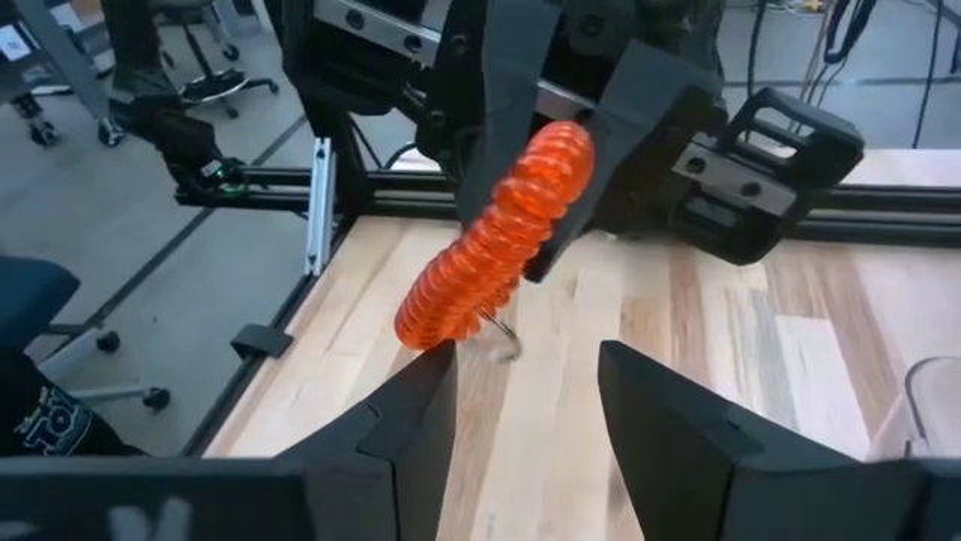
How far off are the gripper fingertips from the red-orange spring keychain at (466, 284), in cm? Distance is 2.8 centimetres.
